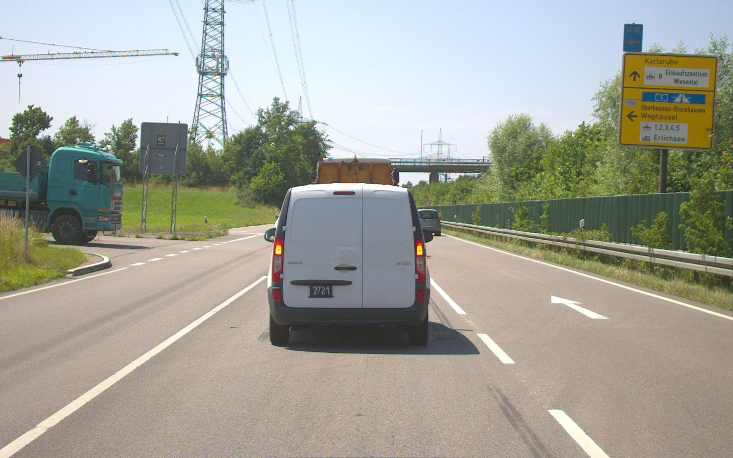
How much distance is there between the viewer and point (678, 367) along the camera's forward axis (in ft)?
42.2

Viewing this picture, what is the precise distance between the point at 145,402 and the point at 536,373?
3904 mm

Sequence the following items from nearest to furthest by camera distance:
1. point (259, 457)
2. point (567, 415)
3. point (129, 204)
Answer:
point (259, 457)
point (567, 415)
point (129, 204)

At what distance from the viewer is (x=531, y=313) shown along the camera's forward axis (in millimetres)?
19139

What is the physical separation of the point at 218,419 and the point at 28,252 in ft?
64.5

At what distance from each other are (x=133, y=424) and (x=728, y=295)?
15259 millimetres

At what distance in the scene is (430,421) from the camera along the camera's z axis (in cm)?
928

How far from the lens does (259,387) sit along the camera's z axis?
1106 cm

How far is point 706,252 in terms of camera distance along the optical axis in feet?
84.7

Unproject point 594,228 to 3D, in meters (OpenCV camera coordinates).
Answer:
(6.65, 0.13, 37.81)

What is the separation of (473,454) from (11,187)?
39.8m

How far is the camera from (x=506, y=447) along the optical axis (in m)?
8.39

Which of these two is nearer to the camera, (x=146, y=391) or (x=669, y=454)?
(x=669, y=454)

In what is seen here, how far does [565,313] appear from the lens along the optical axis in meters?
19.1

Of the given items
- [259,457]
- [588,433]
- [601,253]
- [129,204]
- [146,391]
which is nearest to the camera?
[259,457]

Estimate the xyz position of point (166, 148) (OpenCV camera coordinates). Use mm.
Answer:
(-9808, -3761, 64949)

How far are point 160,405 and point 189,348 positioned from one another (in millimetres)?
4076

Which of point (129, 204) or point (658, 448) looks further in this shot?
point (129, 204)

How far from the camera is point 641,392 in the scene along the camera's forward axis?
11.0 m

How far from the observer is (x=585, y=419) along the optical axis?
9.54 m

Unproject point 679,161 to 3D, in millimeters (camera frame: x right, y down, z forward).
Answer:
(9579, -1906, 39735)

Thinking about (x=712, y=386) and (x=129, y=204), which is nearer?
(x=712, y=386)

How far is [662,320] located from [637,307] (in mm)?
2236
